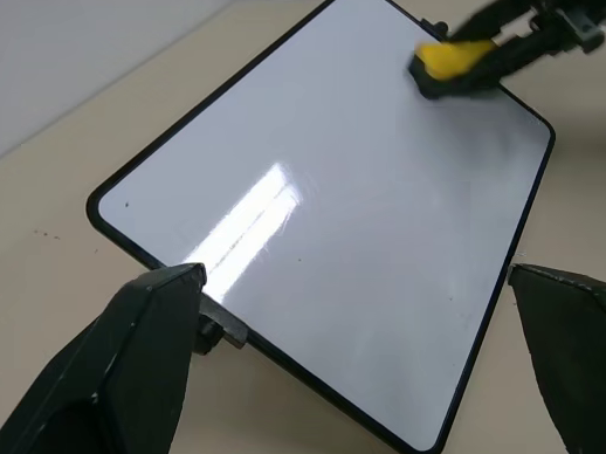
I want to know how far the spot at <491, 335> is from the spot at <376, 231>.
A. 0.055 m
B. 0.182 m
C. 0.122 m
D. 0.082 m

D

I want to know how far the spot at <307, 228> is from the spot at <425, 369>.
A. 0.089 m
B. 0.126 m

A

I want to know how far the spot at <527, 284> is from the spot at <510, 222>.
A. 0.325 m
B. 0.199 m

B

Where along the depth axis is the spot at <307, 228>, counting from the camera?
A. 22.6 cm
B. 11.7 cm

A

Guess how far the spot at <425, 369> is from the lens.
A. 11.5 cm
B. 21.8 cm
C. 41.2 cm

B

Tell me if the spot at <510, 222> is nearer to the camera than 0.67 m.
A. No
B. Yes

B

